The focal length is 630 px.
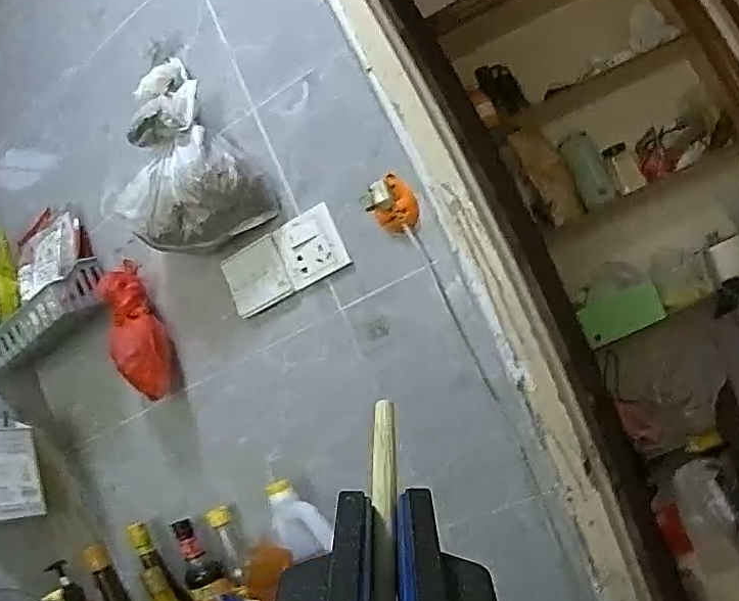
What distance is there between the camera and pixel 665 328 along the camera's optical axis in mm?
1784

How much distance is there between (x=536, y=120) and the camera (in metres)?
1.97

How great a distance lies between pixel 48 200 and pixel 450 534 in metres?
0.83

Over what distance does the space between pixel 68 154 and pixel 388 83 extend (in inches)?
22.10

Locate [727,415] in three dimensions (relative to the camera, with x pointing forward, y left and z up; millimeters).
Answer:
(1466, -957, -292)

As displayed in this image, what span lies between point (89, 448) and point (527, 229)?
113.2cm

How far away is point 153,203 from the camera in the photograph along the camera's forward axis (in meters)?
0.76

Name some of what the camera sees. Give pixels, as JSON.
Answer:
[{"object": "pale wooden chopstick", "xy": [381, 445]}]

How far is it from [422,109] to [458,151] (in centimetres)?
6.8

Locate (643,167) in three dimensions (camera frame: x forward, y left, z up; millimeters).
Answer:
(1825, -861, 432)

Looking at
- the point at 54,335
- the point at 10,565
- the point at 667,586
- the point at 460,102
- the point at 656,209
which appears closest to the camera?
the point at 10,565

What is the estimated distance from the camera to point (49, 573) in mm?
807

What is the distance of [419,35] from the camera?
1.55m

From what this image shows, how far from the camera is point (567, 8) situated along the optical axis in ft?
6.37

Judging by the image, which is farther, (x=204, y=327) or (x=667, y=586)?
(x=667, y=586)

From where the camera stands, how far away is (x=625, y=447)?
1451 mm

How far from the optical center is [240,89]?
2.691 feet

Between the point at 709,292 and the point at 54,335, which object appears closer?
the point at 54,335
